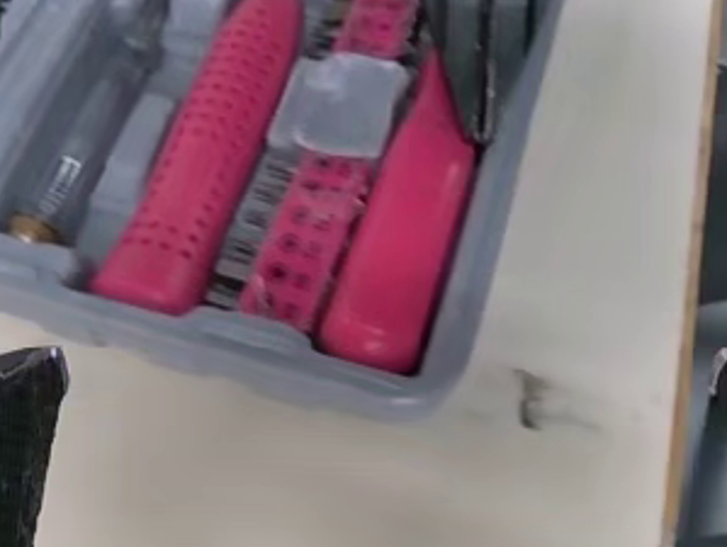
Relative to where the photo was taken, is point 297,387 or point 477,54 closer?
point 297,387

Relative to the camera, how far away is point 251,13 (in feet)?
0.821

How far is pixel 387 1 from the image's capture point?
25.7cm

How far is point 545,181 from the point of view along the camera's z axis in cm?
25.2

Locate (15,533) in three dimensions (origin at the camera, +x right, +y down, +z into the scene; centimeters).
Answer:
(-3.2, 2.4, 8.5)

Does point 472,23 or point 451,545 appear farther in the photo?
point 472,23

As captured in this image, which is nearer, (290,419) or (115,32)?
(290,419)

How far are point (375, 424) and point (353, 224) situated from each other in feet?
0.151

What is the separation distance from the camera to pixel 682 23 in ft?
0.945

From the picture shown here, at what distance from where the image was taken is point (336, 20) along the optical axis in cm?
25.9

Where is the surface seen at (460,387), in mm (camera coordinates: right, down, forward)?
(22, 26, 218)

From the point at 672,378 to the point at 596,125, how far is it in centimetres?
7.5

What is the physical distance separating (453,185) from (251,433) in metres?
0.073

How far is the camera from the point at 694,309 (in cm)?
23.8

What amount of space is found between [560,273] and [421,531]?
7.5cm

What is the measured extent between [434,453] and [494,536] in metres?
0.022

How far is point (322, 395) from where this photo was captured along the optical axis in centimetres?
20.0

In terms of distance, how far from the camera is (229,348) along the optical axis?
7.85 inches

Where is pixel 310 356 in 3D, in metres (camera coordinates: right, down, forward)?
(-0.011, 0.017, 0.200)

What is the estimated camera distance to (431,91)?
23.7cm

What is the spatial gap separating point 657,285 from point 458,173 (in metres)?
0.057
